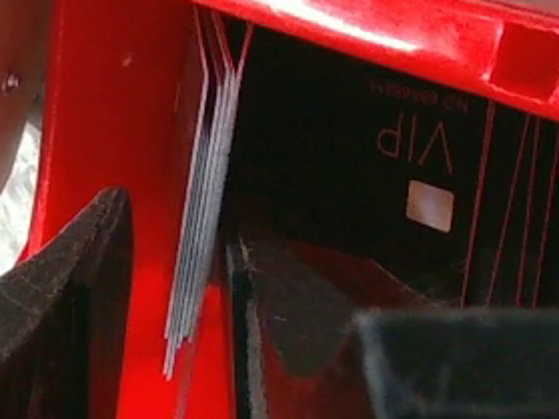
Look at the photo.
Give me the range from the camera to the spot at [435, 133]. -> around 160 mm
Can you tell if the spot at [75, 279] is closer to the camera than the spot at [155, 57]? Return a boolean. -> true
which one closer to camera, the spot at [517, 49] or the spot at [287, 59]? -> the spot at [517, 49]
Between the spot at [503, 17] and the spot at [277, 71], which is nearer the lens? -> the spot at [503, 17]
